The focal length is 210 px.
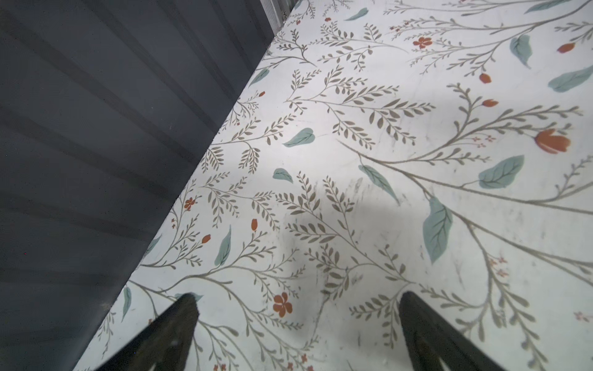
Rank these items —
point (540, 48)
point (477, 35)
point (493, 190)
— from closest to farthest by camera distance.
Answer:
point (493, 190), point (540, 48), point (477, 35)

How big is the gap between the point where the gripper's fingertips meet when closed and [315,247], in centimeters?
6.3

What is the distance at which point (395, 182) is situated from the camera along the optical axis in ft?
0.506

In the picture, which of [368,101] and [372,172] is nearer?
[372,172]

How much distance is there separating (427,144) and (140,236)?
33.6 centimetres

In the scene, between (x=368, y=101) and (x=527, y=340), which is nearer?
(x=527, y=340)

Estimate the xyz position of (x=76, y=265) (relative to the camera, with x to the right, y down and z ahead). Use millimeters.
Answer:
(-236, 80, 222)

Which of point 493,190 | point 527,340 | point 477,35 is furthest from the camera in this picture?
point 477,35

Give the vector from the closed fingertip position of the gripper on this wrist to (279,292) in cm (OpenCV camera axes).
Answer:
(-1.2, 2.3, 5.7)

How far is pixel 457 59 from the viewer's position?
0.580 ft

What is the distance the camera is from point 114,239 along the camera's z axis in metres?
0.247

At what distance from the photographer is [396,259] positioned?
0.443 ft

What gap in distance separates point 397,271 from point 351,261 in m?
0.028

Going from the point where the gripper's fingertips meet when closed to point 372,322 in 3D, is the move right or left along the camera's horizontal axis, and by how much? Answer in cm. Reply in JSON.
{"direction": "right", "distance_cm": 4.6}

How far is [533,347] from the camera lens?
0.330ft

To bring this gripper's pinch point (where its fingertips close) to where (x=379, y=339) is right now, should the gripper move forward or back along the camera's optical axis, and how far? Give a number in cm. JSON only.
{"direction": "forward", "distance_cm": 2.7}

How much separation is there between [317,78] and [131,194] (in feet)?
0.830

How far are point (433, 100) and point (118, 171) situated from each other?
0.323 m

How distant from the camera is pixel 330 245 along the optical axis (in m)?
0.153

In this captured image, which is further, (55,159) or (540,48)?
(55,159)

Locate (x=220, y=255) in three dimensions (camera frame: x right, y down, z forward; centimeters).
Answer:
(-6.7, 5.7, 18.2)

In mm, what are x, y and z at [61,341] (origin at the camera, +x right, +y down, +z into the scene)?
(-259, 160, 229)

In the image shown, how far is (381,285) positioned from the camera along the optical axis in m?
0.132

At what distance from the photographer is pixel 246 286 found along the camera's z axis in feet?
0.533

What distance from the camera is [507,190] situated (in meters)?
0.129

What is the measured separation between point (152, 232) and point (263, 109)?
0.217m

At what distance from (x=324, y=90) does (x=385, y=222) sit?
5.57 inches
